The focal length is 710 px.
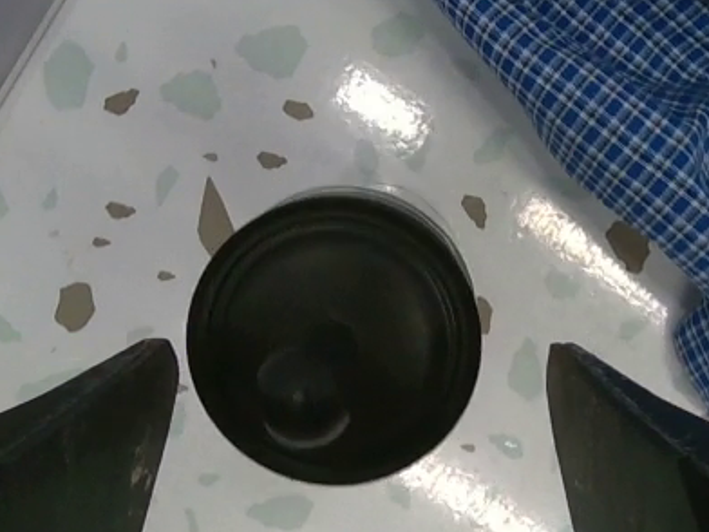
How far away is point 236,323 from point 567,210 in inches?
5.68

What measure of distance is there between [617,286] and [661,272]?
0.63 inches

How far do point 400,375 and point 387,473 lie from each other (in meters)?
0.023

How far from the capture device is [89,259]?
0.264 m

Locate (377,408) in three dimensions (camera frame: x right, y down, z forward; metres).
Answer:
(0.005, 0.029, 0.146)

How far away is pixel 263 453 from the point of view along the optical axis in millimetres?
151

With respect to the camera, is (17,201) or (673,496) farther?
(17,201)

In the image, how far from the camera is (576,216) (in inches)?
9.61

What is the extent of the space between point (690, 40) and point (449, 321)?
0.123 m

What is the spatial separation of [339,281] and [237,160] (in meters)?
0.126

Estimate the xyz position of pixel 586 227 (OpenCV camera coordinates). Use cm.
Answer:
(8.2, -1.4, 24.4)

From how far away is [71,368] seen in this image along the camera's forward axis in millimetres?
269

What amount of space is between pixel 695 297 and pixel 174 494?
204mm

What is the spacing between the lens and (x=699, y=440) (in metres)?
0.089

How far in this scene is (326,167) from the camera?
0.251 metres

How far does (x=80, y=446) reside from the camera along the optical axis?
0.104m

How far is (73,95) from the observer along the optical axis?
0.842 feet

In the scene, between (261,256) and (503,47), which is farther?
(503,47)

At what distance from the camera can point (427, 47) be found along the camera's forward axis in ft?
0.794

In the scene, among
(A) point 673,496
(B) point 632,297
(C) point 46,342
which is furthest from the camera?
(C) point 46,342

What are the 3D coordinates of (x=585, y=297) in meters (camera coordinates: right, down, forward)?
(0.082, 0.011, 0.247)

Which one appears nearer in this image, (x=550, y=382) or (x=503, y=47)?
(x=550, y=382)

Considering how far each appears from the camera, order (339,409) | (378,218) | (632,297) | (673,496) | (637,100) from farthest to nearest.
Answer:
(632,297)
(637,100)
(378,218)
(339,409)
(673,496)
